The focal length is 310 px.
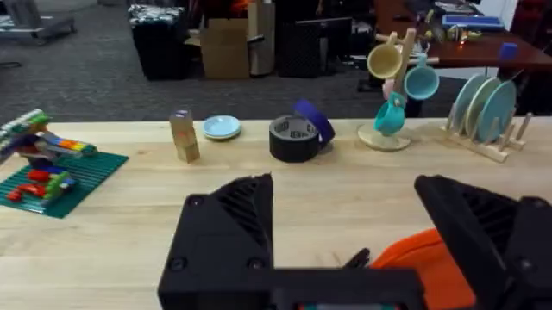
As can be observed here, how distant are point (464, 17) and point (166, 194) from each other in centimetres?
182.3

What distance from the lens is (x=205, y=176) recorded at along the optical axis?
54.0 centimetres

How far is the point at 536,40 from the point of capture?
2.681 meters

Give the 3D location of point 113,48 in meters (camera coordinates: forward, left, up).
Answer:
(4.189, 2.136, 1.464)

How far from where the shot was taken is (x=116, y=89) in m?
3.085

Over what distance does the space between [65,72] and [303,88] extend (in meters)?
2.654

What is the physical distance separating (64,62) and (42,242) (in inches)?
164.67

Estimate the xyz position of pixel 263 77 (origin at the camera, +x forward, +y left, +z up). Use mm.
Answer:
(3261, 104, 834)

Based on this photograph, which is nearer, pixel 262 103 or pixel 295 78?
pixel 262 103

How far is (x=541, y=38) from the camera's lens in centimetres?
265.6

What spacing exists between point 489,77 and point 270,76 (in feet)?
9.385

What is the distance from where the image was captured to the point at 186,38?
3.295 metres

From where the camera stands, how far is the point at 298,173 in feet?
1.787

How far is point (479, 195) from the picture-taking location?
144mm

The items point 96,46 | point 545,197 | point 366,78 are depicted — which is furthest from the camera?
point 96,46

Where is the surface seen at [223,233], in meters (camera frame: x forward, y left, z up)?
(0.117, 0.019, -0.028)

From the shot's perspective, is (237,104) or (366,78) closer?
(237,104)

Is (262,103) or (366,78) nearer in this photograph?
(262,103)

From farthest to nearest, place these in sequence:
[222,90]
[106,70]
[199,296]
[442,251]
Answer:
[106,70]
[222,90]
[442,251]
[199,296]

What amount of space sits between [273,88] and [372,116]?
1003 mm

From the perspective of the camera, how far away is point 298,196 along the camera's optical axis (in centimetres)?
49.7

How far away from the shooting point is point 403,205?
479mm

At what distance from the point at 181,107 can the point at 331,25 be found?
1.699 m
